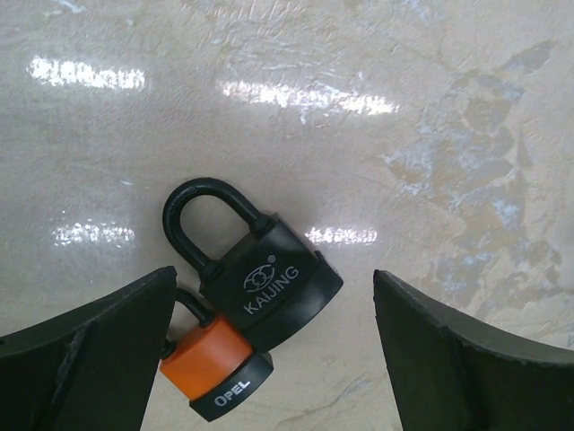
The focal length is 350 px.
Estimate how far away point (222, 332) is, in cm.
17.5
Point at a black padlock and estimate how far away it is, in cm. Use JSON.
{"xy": [272, 283], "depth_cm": 16.5}
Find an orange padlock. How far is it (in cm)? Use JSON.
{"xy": [212, 364], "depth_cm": 17.4}
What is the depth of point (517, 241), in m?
0.227
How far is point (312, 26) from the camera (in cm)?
16.3
